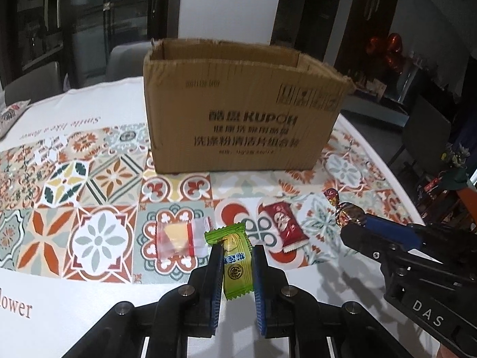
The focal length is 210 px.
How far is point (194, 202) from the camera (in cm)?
24.5
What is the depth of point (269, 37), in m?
1.057
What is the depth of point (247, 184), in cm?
27.6
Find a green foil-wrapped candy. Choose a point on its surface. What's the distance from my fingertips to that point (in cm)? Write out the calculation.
Where the fingertips would meet: at (237, 252), depth ≈ 13.1 cm
Green foil-wrapped candy: at (235, 263), depth ≈ 12.5 cm
Ahead = object depth - fingertip depth = 12.5 - 13.1 = -0.6 cm
Right of the fingertips ≈ -0.1 cm
Down from the fingertips ≈ 0.5 cm
Straight-line distance = √(ahead² + right² + down²) = √((-0.6)² + (-0.1)² + 0.5²) = 0.8 cm
